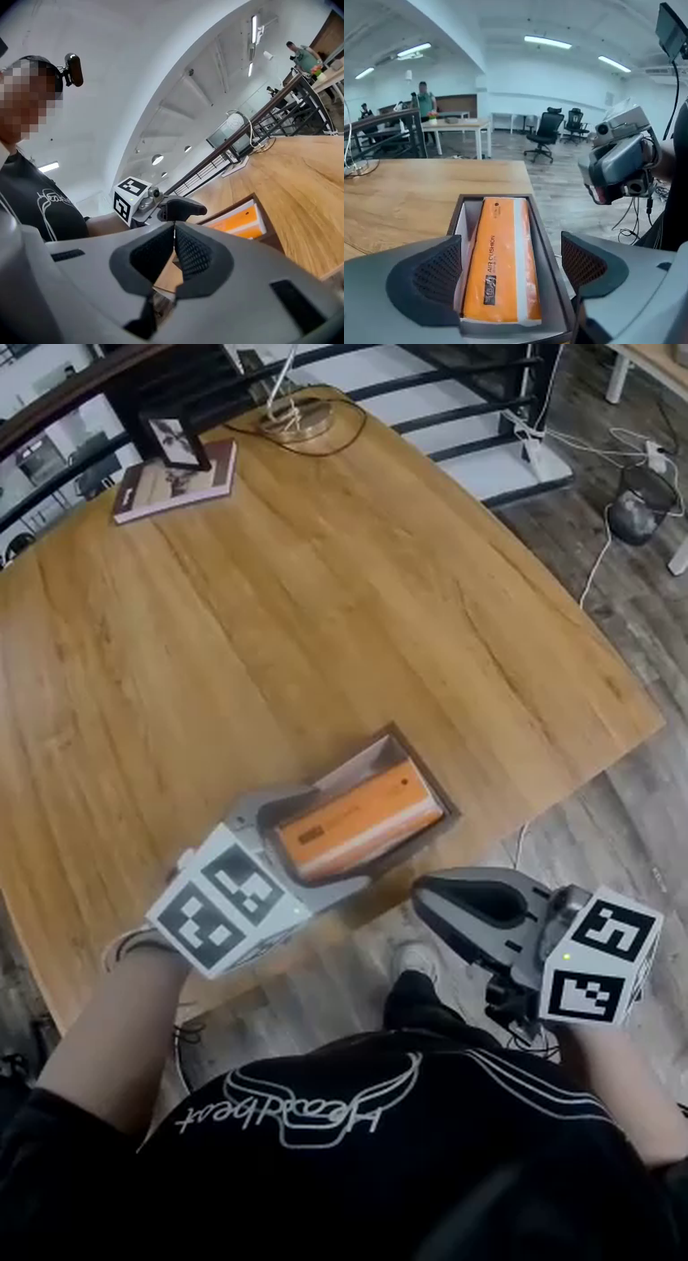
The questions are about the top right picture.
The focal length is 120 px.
Need to know how much deeper the tissue holder at 495,197 is than the orange tissues at 495,258. Answer in a sentence.

The tissue holder at 495,197 is farther from the camera than the orange tissues at 495,258 by 0.08 m.

How much more distant from the viewpoint is the spot at pixel 616,211 than the spot at pixel 484,219? Answer in a sentence.

The camera's distance to the spot at pixel 616,211 is greater than its distance to the spot at pixel 484,219 by 1.23 m.

For this image, determine the depth of the spot at pixel 436,81. Answer in a sentence.

The estimated depth of the spot at pixel 436,81 from the camera is 3.52 m.

Please verify whether the lens is less than 2 m from the spot at pixel 552,79. Answer yes or no.

No

Estimate how far from the lens the spot at pixel 483,142 is. Answer in a sentence.

The spot at pixel 483,142 appears at a camera distance of 3.35 m.

is the spot at pixel 503,132 further away than 10 m from cam
Answer yes or no.

No

Could you estimate how far the spot at pixel 469,106 is from the camera? Answer in a sentence.

The camera depth at the spot at pixel 469,106 is 4.27 m.

How far does the spot at pixel 616,211 sit from the orange tissues at 495,258? Answer in a sentence.

The distance of the orange tissues at 495,258 from the spot at pixel 616,211 is about 1.94 m.

